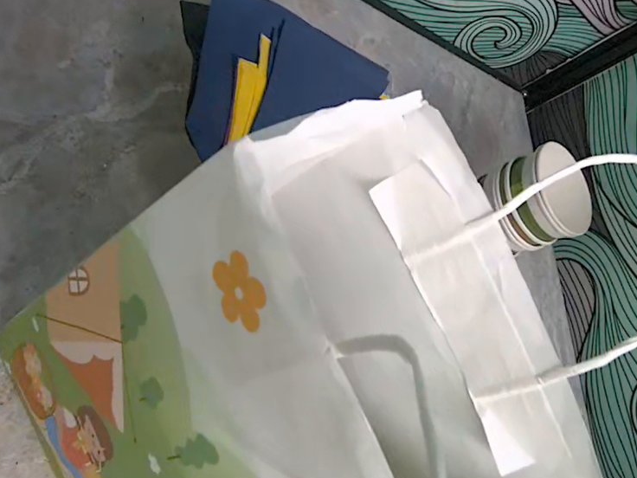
pixel 167,100 camera distance - 49.0 centimetres.
3D distance between pixel 426,280 and pixel 167,100 - 29.5 centimetres.
estimated depth of pixel 114,74 - 46.8 centimetres.
pixel 430,207 depth (from camera) - 27.7 centimetres.
farthest of pixel 426,280 and pixel 622,415 - Pixel 622,415.
pixel 116,134 depth value - 45.6 centimetres.
